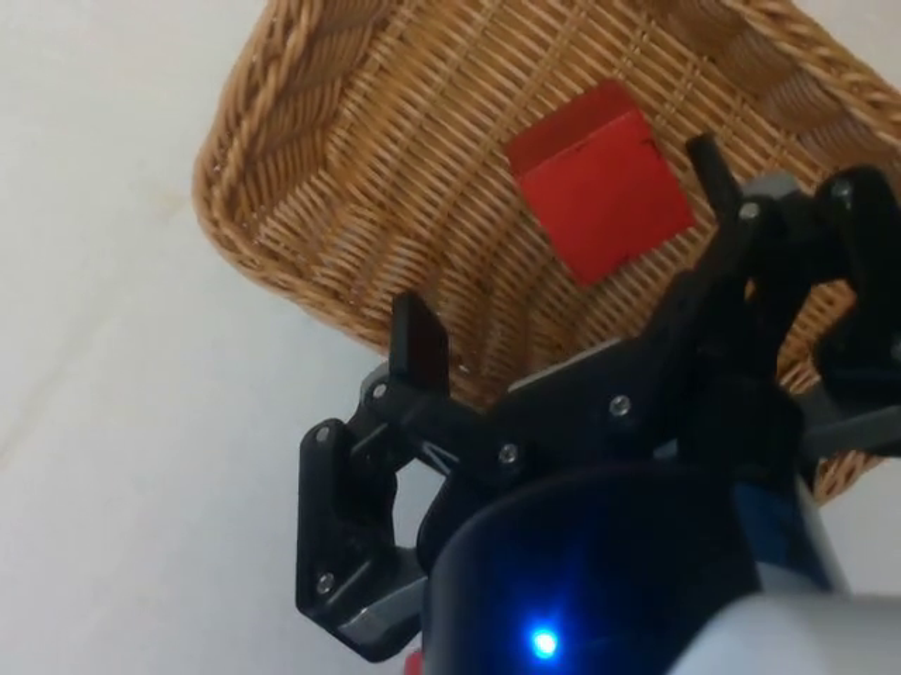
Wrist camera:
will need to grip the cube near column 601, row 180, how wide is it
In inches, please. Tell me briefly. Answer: The breadth of the cube near column 601, row 180 is about 1.9 inches.
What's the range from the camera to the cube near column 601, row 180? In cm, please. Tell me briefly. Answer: Along the camera's viewing axis, the cube near column 601, row 180 is 30.4 centimeters out.
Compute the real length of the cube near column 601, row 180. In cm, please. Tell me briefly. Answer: Along its longest axis, the cube near column 601, row 180 measures 6.7 centimeters.
